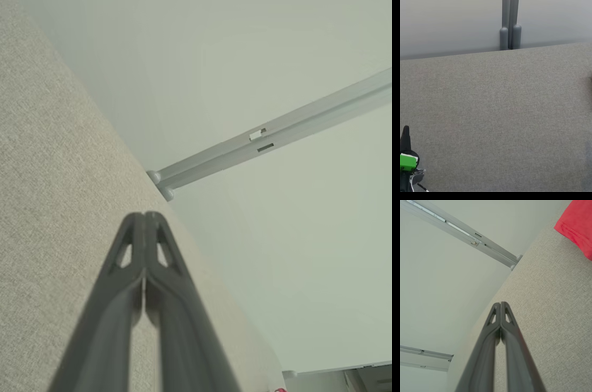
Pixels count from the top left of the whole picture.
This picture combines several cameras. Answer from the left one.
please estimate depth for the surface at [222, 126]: approx. 727 millimeters
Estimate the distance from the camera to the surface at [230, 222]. approx. 871 millimeters
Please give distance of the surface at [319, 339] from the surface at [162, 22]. approx. 990 millimeters
